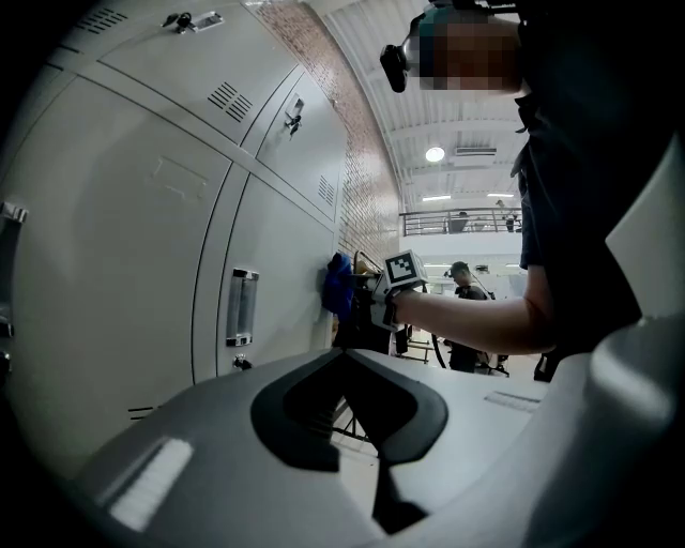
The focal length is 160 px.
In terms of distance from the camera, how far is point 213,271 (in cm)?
16.6

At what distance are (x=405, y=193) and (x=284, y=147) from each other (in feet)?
19.72

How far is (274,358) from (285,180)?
12.64 inches

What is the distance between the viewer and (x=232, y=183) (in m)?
0.18

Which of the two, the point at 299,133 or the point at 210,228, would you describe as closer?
the point at 210,228

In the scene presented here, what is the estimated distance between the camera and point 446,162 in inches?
150.09

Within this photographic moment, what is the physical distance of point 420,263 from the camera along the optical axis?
31.2 cm

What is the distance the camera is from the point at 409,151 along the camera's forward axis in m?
3.79

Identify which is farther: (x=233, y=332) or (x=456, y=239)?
(x=456, y=239)

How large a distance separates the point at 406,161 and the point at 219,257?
18.185ft

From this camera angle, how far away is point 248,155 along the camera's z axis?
0.645 ft

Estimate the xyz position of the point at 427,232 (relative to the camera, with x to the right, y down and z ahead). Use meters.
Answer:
(2.702, -1.277, 4.724)

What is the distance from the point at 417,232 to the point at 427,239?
1.252 feet

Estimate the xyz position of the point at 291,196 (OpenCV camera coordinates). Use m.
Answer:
(-0.099, -0.148, 0.287)

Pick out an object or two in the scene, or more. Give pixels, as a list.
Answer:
- doors (128, 279)
- person (462, 282)

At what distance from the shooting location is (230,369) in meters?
0.17

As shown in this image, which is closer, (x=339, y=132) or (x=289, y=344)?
(x=289, y=344)

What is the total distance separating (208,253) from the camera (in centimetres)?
16.0
